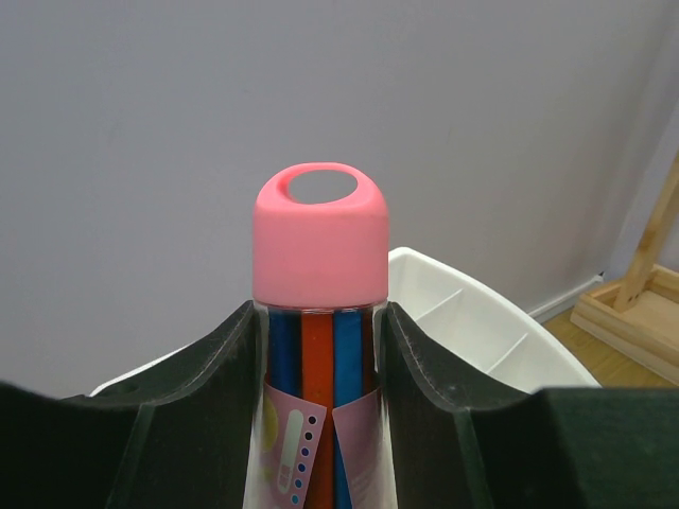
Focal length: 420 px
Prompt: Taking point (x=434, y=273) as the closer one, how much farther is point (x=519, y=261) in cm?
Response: about 32.5 cm

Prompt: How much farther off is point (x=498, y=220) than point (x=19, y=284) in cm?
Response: about 28.2 cm

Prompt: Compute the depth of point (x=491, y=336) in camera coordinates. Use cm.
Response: about 28.4 cm

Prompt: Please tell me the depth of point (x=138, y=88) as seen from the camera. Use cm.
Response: about 26.2 cm

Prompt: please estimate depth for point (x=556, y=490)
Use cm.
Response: about 3.6 cm

